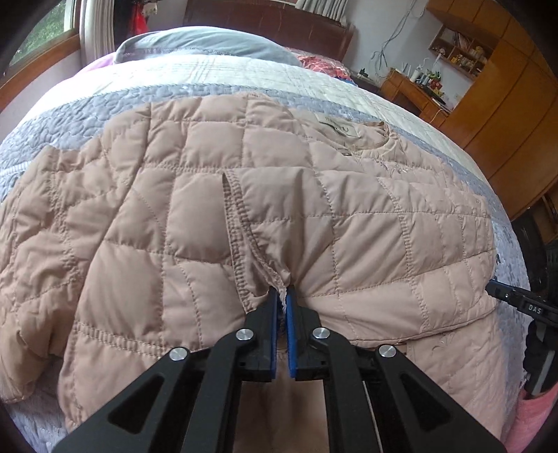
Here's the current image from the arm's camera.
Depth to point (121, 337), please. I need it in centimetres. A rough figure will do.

Point (121, 337) sits about 7 centimetres away.

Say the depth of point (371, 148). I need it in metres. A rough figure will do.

It's 0.22 metres away.

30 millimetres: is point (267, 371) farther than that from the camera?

yes

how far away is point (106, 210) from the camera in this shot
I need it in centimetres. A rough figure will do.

It's 10 centimetres away.

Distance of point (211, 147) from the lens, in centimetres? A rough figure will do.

It's about 14 centimetres away.

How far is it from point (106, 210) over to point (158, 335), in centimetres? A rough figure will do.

I get 8 centimetres.

